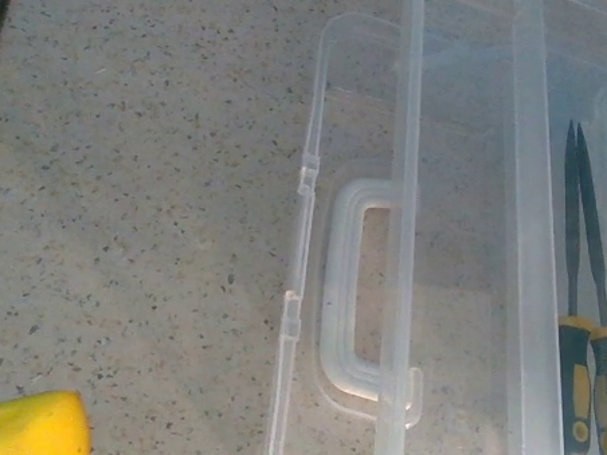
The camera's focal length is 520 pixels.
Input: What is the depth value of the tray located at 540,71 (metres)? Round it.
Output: about 0.22 m
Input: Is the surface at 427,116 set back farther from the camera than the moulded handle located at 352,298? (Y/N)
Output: Y
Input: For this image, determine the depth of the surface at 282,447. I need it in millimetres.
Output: about 262 mm
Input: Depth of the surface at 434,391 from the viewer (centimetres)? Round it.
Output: about 29 cm
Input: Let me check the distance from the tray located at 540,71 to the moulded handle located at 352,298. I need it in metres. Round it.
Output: about 0.15 m
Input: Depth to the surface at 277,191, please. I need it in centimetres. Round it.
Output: about 30 cm
